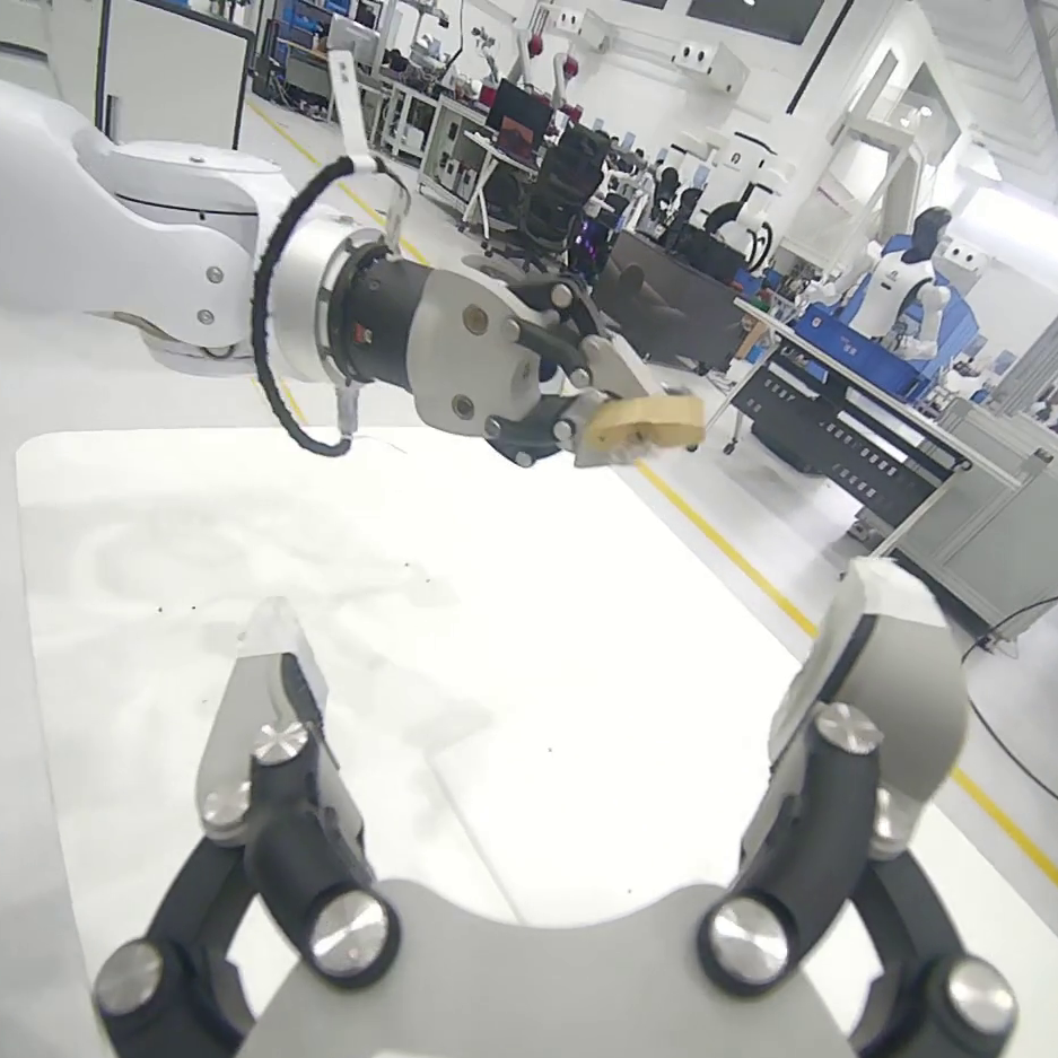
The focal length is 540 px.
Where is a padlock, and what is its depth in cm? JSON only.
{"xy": [649, 421], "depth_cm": 22.0}
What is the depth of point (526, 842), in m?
0.328
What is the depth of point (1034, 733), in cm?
219.0
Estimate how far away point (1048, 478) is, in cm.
239.7
